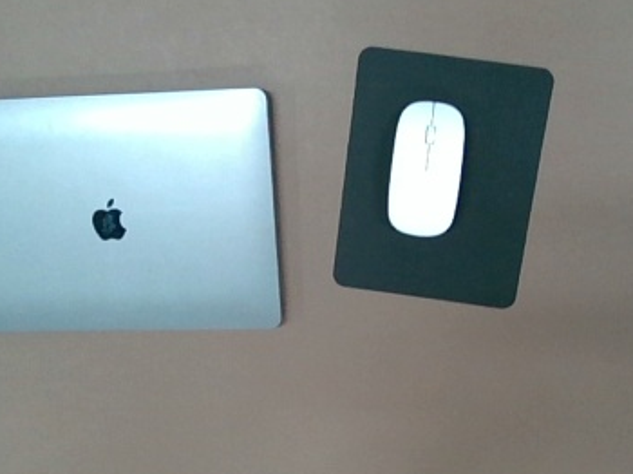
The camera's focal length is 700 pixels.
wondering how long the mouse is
11.4 cm
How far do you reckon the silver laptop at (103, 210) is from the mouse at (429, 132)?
29.6 cm
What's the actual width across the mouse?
5.8 cm
